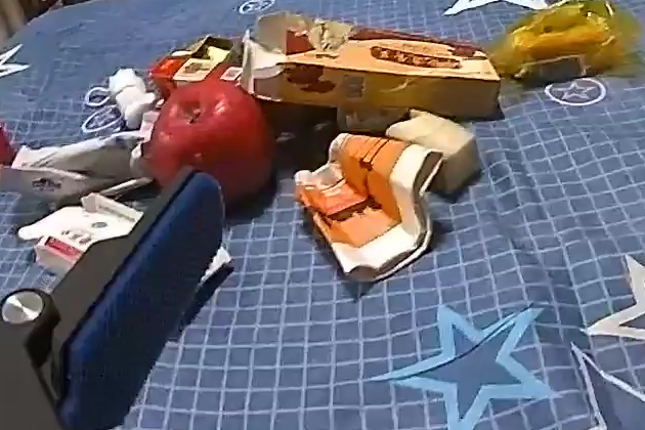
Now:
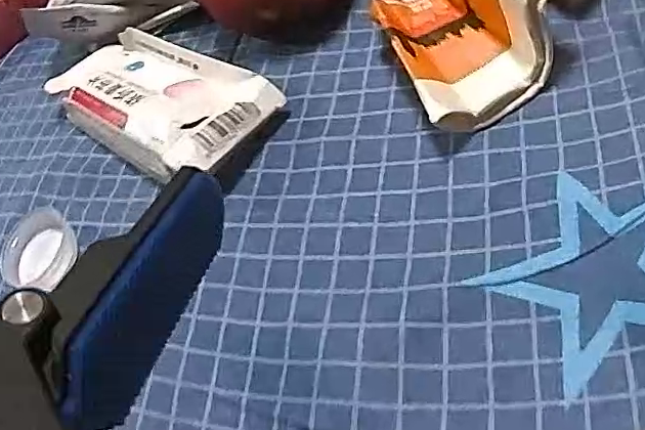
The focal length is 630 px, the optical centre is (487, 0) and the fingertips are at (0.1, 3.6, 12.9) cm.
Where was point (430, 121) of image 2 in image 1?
[343, 272]
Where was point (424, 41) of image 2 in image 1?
[336, 217]
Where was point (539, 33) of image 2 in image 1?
[422, 212]
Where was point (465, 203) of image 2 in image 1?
[371, 328]
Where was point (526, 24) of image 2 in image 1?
[412, 205]
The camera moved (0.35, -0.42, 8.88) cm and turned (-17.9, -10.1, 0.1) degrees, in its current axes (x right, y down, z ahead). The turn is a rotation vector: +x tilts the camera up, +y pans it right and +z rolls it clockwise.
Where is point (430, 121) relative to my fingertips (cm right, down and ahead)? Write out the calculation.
In image 1: (343, 272)
Lens distortion: too large to triangulate
Estimated depth: about 20.7 cm
Right of the camera = (x - centre x) * depth / focal length = (430 - 487) * 20.7 / 630 = -1.9 cm
Down from the camera = (y - centre y) * depth / focal length = (121 - 0) * 20.7 / 630 = 4.0 cm
Offset = (right, down, depth) - fingertips = (-1.9, 4.0, 20.7) - (0.1, 3.6, 12.9) = (-2.0, 0.4, 7.8) cm
Would the fingertips close on that exact spot? no
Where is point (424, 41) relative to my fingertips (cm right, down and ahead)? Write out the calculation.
In image 1: (336, 217)
Lens distortion: too large to triangulate
Estimated depth: about 25.0 cm
Right of the camera = (x - centre x) * depth / focal length = (424 - 487) * 25.0 / 630 = -2.5 cm
Down from the camera = (y - centre y) * depth / focal length = (41 - 0) * 25.0 / 630 = 1.6 cm
Offset = (right, down, depth) - fingertips = (-2.5, 1.6, 25.0) - (0.1, 3.6, 12.9) = (-2.6, -2.0, 12.1) cm
Would the fingertips close on that exact spot? no
